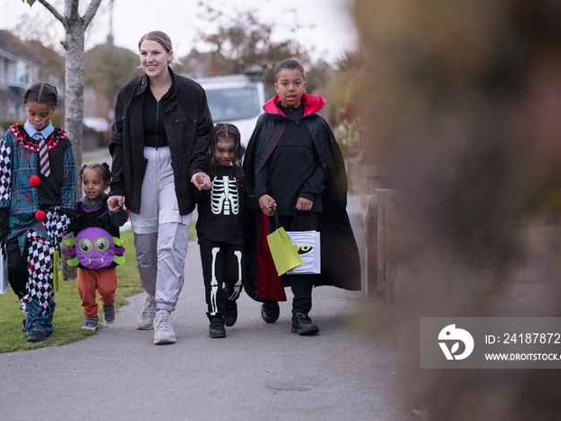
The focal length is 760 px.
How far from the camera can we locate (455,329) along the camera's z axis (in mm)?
2375

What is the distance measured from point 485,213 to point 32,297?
3.95 meters

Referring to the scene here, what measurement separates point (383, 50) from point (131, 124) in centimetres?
365

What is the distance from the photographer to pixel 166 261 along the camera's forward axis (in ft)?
16.6

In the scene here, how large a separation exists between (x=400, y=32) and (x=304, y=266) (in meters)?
3.65

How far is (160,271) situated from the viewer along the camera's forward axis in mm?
5087

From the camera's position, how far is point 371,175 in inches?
123

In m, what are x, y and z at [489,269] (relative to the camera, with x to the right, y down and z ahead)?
(0.55, 0.16, 2.01)

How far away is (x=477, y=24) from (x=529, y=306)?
2.61 feet

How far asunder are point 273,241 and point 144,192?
934 mm

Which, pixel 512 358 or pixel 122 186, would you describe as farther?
pixel 122 186

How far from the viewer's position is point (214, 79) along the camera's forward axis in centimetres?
1827

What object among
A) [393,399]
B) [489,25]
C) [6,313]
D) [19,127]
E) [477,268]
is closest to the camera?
[489,25]

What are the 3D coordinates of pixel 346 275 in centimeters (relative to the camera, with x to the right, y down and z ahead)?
(48, 47, 554)

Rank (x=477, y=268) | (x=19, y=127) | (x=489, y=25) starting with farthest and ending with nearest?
(x=19, y=127) > (x=477, y=268) > (x=489, y=25)

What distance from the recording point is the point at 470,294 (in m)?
2.01

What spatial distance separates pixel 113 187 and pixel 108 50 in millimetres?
48096

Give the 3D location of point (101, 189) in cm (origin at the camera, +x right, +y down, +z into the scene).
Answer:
(-129, -15, 546)

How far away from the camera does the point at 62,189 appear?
5232 mm

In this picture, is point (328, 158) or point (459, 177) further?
point (328, 158)

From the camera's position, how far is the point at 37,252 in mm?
5087

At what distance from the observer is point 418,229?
1920 mm
